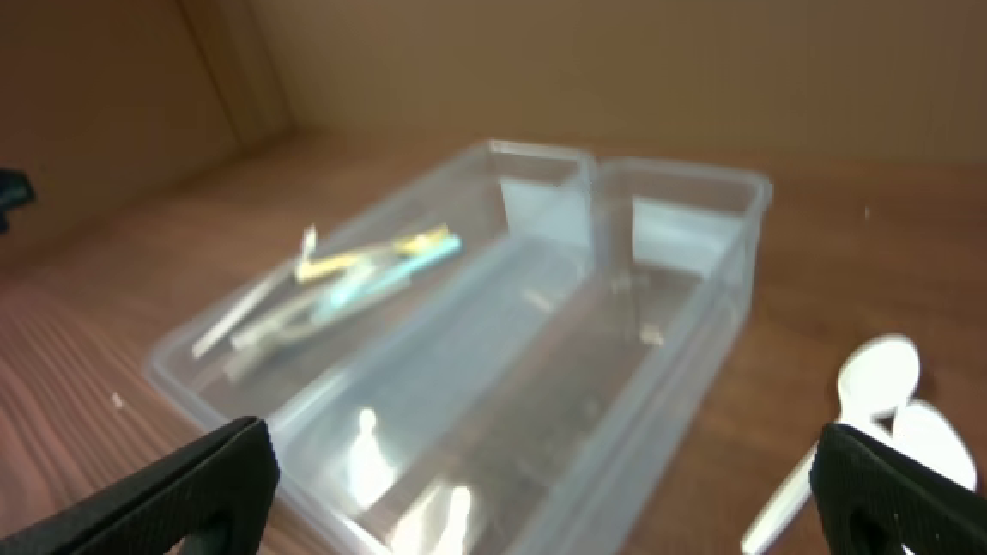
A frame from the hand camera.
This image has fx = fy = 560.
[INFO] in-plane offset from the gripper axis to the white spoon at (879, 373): Right by 19.5 centimetres, down by 13.2 centimetres.
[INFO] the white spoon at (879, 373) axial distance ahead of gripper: 19.2 centimetres.
